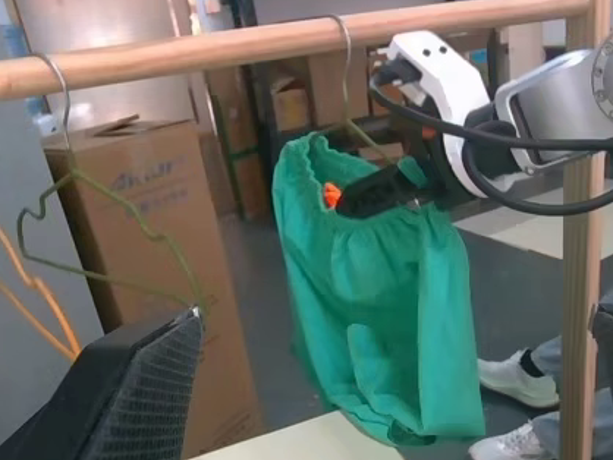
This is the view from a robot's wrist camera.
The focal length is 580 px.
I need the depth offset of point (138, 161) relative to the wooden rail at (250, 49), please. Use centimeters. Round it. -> 52
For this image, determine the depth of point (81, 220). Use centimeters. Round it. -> 90
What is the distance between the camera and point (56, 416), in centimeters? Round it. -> 7
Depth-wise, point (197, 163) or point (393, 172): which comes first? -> point (393, 172)
